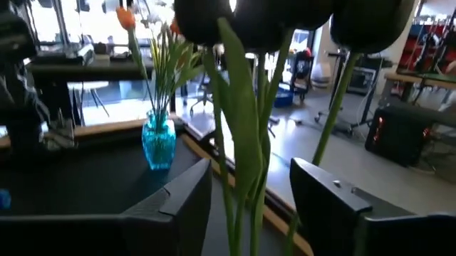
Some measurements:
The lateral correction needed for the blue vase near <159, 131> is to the left.
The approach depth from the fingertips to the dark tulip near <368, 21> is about 34 mm.
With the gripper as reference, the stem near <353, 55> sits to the right.
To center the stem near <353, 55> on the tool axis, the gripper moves 58 mm right and 48 mm up.
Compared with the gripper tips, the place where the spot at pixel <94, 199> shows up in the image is lower.
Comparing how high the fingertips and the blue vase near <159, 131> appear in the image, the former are lower.
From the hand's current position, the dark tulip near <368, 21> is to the right.
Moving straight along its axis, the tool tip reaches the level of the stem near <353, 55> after 41 mm.
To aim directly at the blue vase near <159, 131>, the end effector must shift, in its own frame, down.
